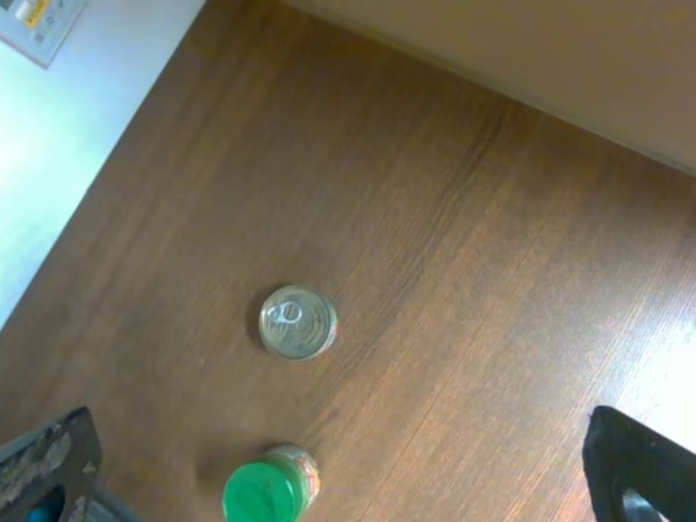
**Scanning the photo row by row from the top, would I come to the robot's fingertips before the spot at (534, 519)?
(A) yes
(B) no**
(A) yes

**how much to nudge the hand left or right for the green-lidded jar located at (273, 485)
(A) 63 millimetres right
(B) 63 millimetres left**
(B) 63 millimetres left

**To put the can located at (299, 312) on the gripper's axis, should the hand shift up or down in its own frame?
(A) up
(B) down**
(B) down

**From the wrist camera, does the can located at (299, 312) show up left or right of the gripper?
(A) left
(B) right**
(A) left

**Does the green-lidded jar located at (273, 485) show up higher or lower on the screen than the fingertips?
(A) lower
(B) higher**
(A) lower

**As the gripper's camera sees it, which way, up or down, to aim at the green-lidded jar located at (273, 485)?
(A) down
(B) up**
(A) down

